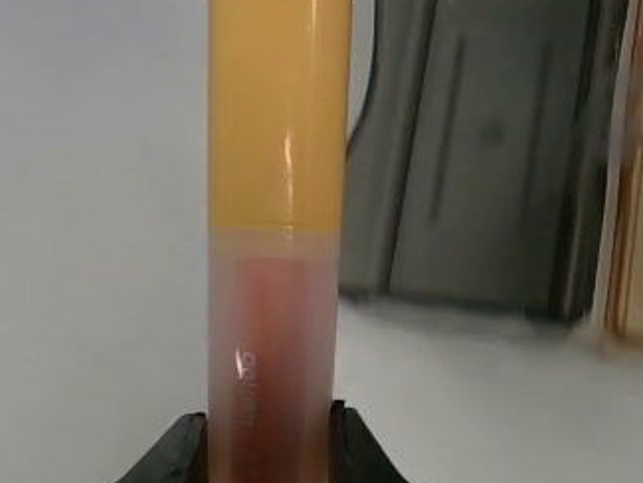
How far is point (624,88) to point (105,236) in inches? No need to be exact.
=> Roughly 8 inches.
Give me the range from the camera to point (105,236). (Unit: inches) No need to be exact.
=> Roughly 13 inches.
Let me know the depth of point (30,339). (Unit: inches) No need to be exact.
=> Roughly 13 inches.
